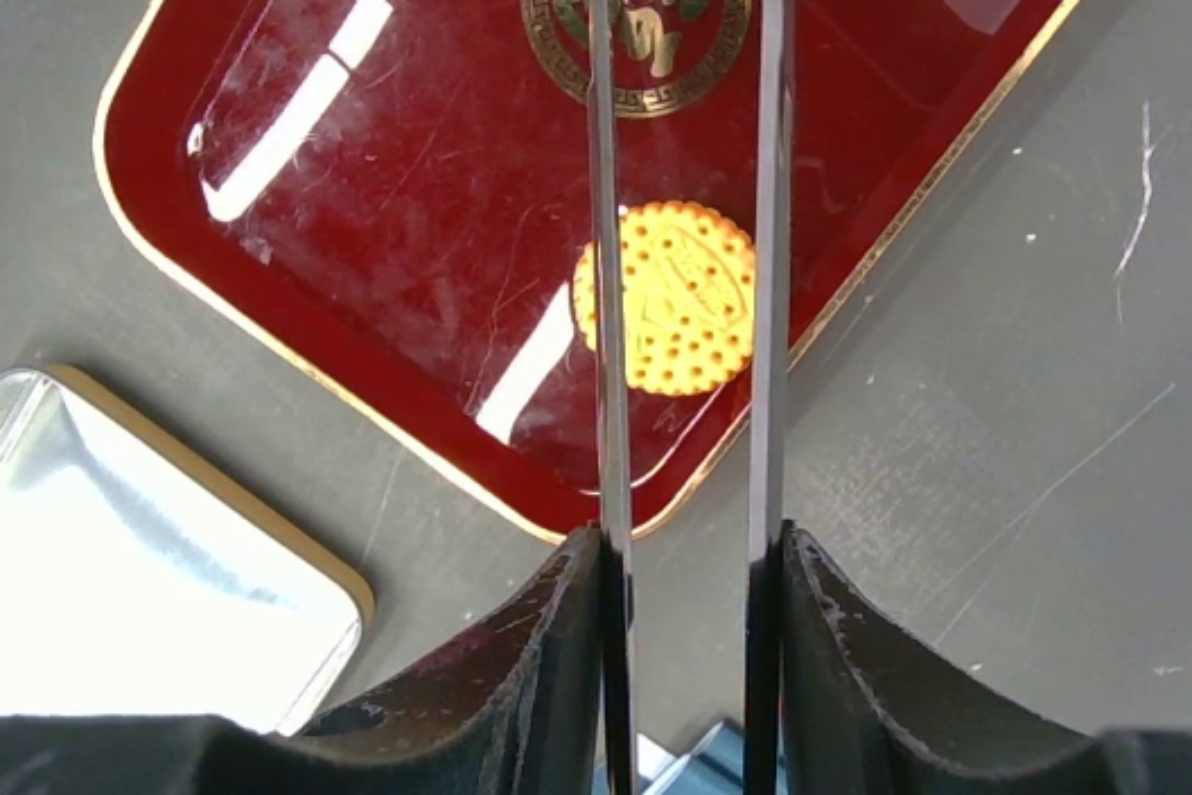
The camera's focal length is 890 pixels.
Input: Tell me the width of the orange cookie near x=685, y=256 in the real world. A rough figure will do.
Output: The physical width of the orange cookie near x=685, y=256 comes out to 3 cm.
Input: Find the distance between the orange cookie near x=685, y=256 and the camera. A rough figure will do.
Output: The distance from the camera to the orange cookie near x=685, y=256 comes out to 21 cm.
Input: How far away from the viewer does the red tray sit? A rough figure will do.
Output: In this image, the depth of the red tray is roughly 22 cm.
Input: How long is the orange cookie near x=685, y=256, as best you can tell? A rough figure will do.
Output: Based on the photo, the length of the orange cookie near x=685, y=256 is estimated at 5 cm.
